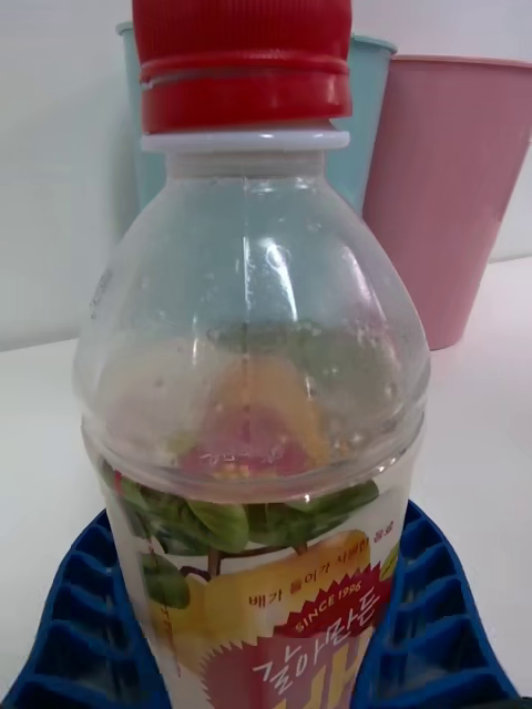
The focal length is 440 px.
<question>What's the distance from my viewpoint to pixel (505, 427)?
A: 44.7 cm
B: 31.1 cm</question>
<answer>B</answer>
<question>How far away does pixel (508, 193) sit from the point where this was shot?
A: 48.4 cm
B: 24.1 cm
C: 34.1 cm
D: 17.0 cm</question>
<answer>C</answer>
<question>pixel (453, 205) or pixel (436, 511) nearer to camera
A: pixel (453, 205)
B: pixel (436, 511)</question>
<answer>B</answer>
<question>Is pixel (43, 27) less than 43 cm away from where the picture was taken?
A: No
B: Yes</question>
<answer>B</answer>
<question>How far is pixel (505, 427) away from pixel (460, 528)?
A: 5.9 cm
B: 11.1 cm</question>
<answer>B</answer>
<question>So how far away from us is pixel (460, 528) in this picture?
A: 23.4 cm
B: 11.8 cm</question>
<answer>A</answer>
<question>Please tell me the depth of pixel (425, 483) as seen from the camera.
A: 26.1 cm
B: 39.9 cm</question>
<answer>A</answer>
